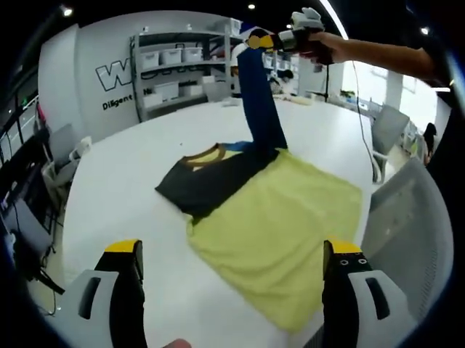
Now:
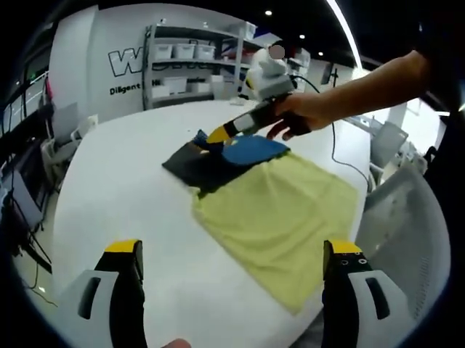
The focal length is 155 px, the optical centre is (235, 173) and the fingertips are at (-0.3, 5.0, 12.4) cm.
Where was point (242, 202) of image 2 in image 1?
[237, 224]
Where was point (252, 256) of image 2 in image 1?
[250, 283]
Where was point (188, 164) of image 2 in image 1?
[181, 185]
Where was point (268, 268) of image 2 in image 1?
[266, 295]
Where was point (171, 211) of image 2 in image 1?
[168, 241]
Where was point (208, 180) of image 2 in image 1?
[202, 202]
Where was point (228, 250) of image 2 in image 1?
[226, 280]
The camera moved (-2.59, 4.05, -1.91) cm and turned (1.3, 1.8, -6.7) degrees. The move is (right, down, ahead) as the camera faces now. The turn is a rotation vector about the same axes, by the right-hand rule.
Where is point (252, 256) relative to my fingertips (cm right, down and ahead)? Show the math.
Match in image 1: (250, 283)
Lens distortion: too large to triangulate
Estimated depth: about 18.2 cm
Right of the camera: about 2.2 cm
Down from the camera: about 10.9 cm
From the fingertips = (right, down, depth) - fingertips = (2.2, 10.9, 18.2) - (-0.3, 5.0, 12.4) = (2.5, 5.9, 5.8) cm
Between the fingers? no
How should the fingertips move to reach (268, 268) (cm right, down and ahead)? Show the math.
Match in image 1: (266, 295)
Lens distortion: too large to triangulate
Estimated depth: about 16.8 cm
Right of the camera: about 4.2 cm
Down from the camera: about 12.2 cm
From the fingertips = (right, down, depth) - fingertips = (4.2, 12.2, 16.8) - (-0.3, 5.0, 12.4) = (4.5, 7.2, 4.4) cm
Between the fingers? no
